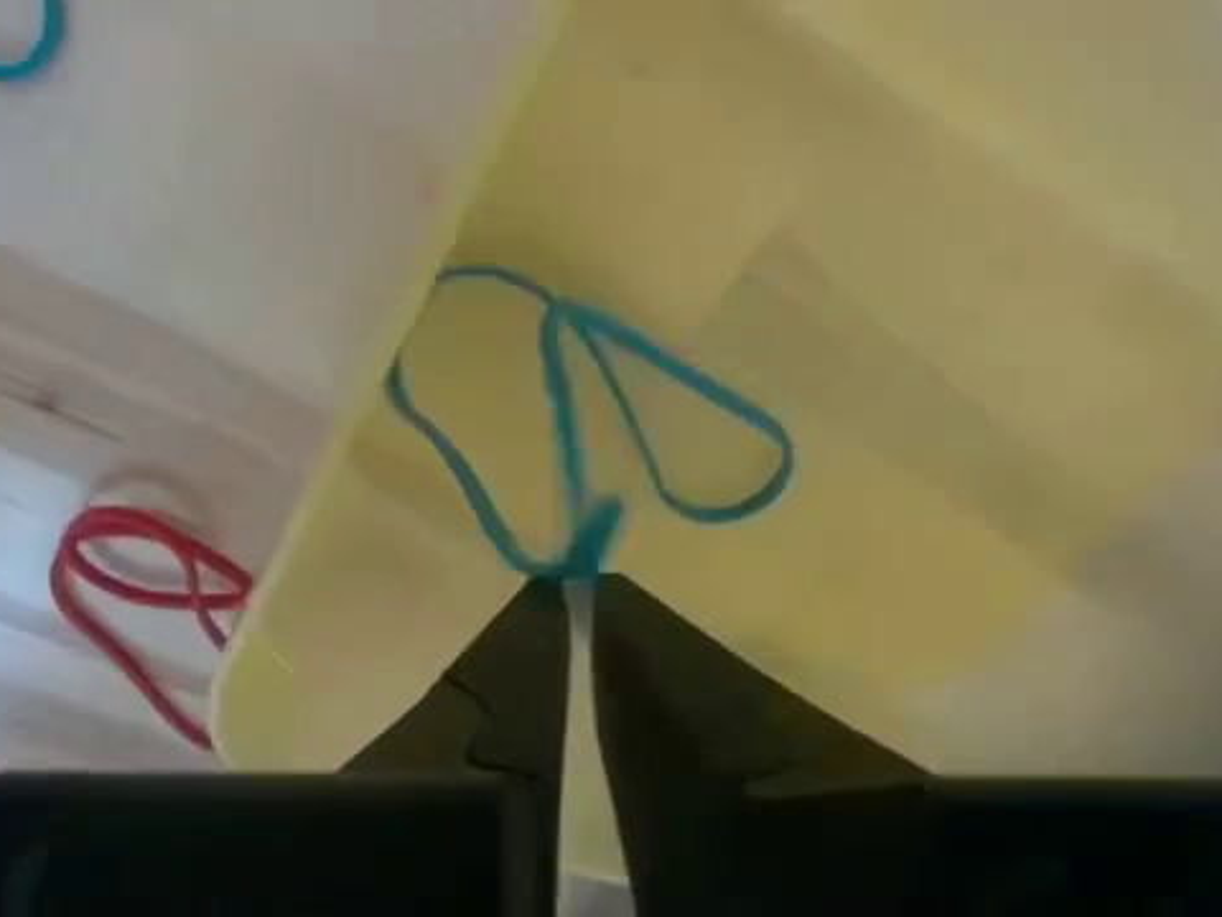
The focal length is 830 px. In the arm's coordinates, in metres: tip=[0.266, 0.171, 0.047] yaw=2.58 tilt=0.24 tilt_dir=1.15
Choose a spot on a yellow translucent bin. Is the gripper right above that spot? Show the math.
Yellow translucent bin: at (935, 207)
Spot straight below the gripper: (544, 388)
Error right in the picture ≈ 0.068 m
Error up in the picture ≈ 0.033 m
Picture right, in the arm's axes = (cos(yaw), sin(yaw)) = (cos(2.58), sin(2.58)) = (-0.846, 0.533)
Picture up, in the arm's axes = (-sin(yaw), cos(yaw)) = (-0.533, -0.846)
Move = error right × picture right + error up × picture up = 0.068 × (-0.846, 0.533) + 0.033 × (-0.533, -0.846) = (-0.075, 0.008) m
New position = tip + move = (0.266, 0.171) + (-0.075, 0.008) = (0.191, 0.179) m
Distance to move = √((-0.075)² + 0.008²) = 0.075 m
Lined up (within 0.02 m)? 0.075 ≥ 0.02, so no
